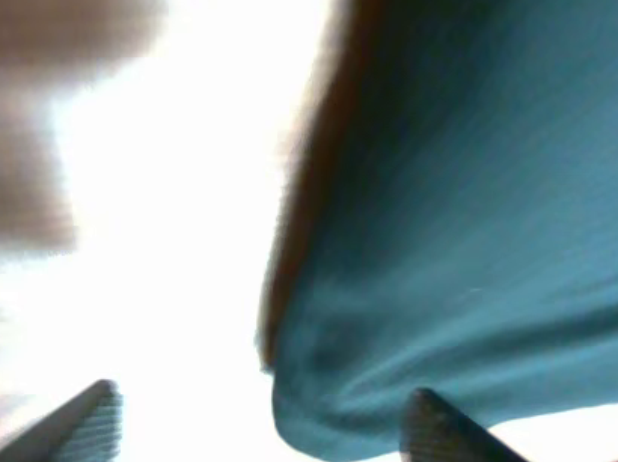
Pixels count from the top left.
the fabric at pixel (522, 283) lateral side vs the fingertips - Right.
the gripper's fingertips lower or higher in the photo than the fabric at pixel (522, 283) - Lower.
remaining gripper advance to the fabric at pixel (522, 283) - 5 centimetres.
